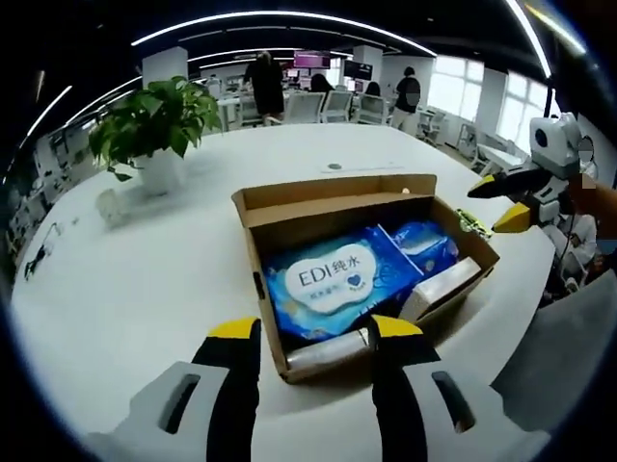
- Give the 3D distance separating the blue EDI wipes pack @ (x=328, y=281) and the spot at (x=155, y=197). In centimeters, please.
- About 49.8 cm
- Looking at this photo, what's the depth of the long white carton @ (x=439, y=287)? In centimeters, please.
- About 18.8 cm
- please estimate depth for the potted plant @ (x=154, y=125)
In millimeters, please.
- About 277 mm
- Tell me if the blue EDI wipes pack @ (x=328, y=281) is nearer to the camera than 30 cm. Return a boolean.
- True
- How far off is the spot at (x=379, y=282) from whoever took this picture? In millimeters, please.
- About 222 mm
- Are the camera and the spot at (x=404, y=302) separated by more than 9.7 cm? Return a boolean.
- True
